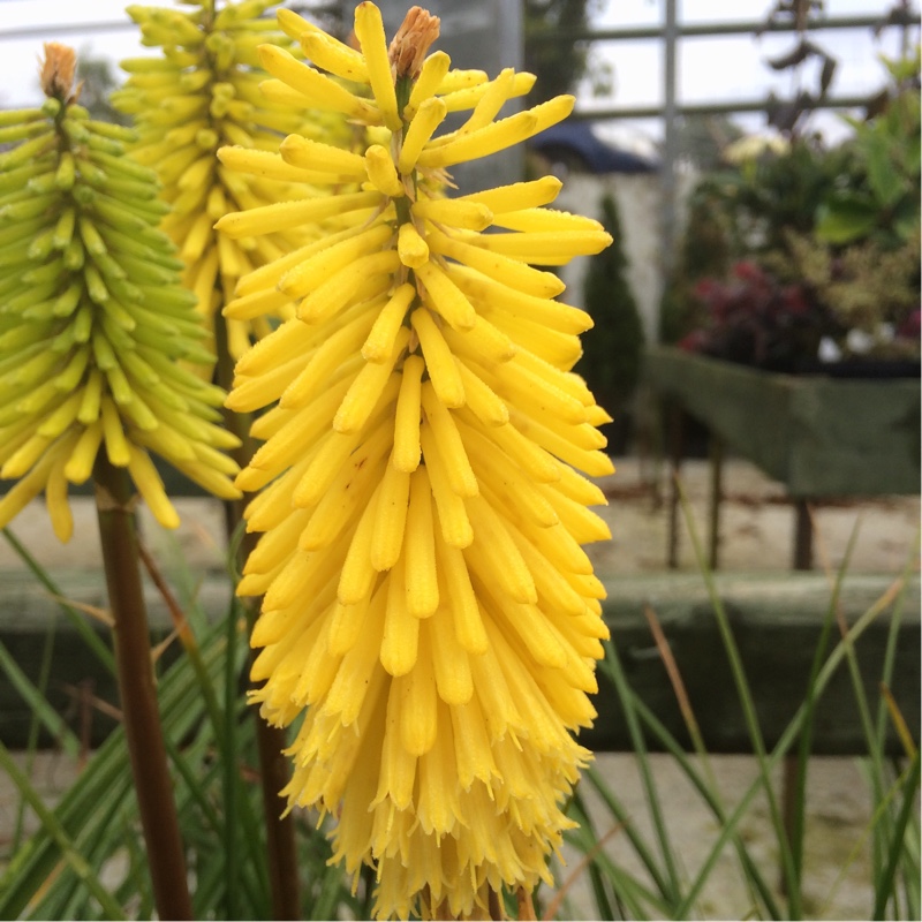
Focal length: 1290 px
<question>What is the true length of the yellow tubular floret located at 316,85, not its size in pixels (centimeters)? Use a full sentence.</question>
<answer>The actual length of the yellow tubular floret located at 316,85 is close to 2.9 centimeters.</answer>
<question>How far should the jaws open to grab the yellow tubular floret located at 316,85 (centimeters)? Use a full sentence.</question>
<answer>From the image, the width of the yellow tubular floret located at 316,85 is estimated at 0.7 centimeters.</answer>
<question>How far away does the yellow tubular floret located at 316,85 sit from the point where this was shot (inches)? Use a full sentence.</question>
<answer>Looking through the camera, the yellow tubular floret located at 316,85 is about 10.5 inches away.</answer>
